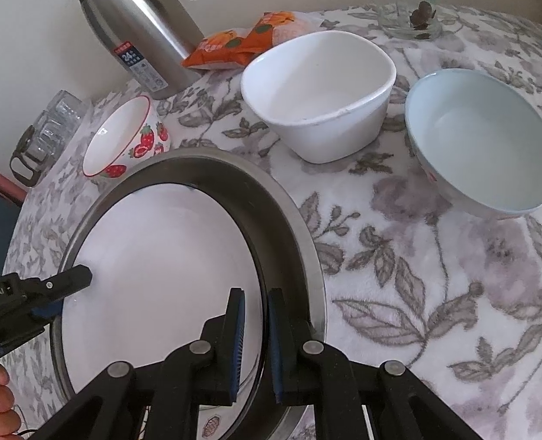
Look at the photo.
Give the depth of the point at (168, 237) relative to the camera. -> approximately 18.2 cm
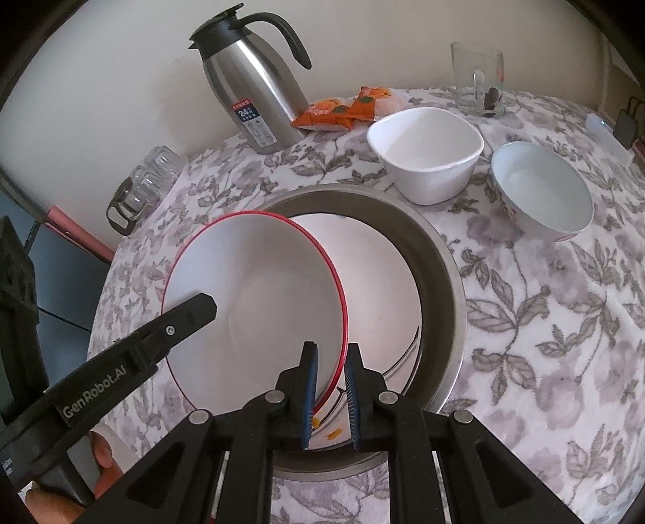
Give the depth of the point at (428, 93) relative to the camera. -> approximately 31.5 cm
